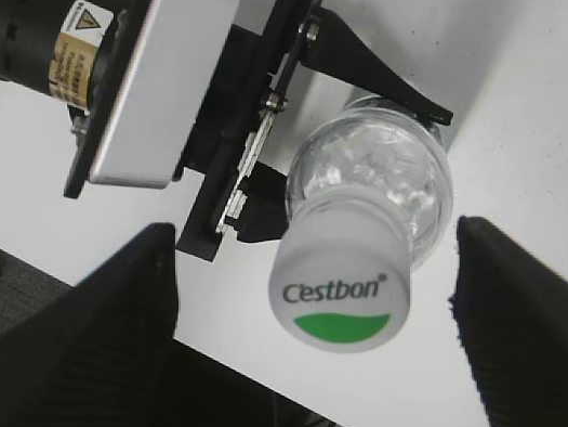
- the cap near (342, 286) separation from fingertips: 10 millimeters.
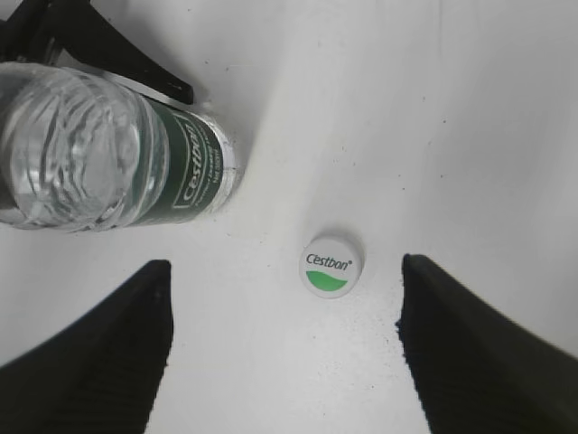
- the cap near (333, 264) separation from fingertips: 109 millimeters.
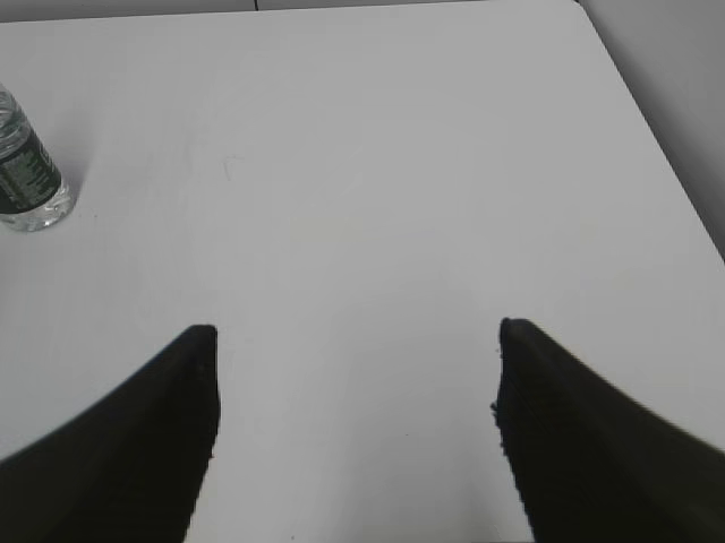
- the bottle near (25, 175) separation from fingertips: 377 millimeters.
